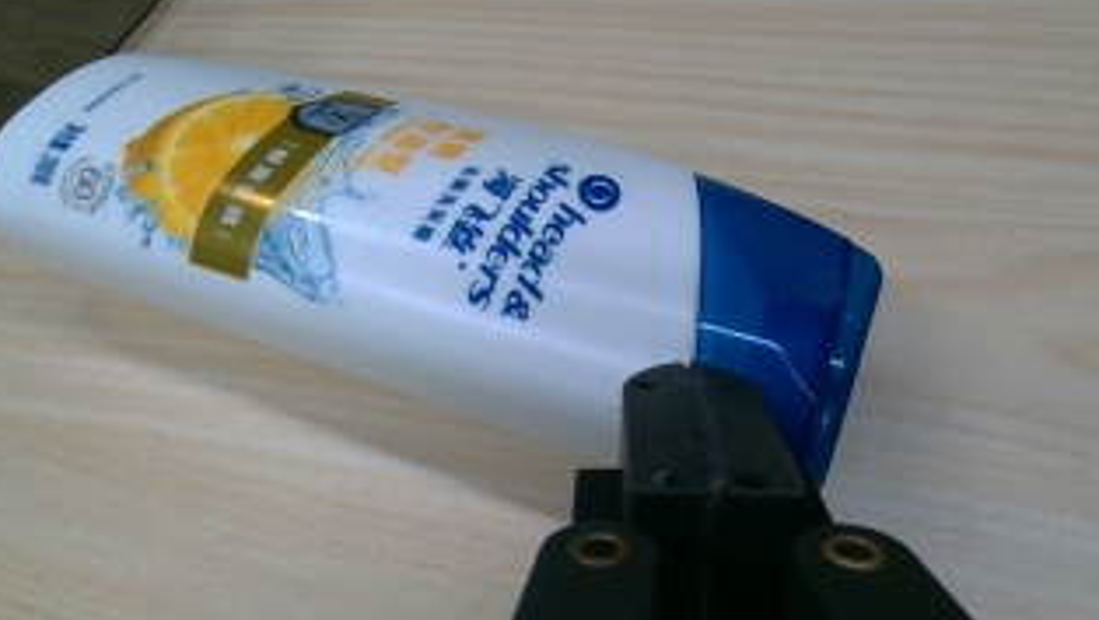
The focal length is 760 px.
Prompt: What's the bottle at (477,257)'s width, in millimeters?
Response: I'd put it at 53 millimeters.

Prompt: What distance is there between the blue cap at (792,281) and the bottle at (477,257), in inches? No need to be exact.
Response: Roughly 2 inches.

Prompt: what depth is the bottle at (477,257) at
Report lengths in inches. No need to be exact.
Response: Close to 5 inches.

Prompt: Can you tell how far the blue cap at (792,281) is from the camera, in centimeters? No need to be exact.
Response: It's about 12 centimeters away.

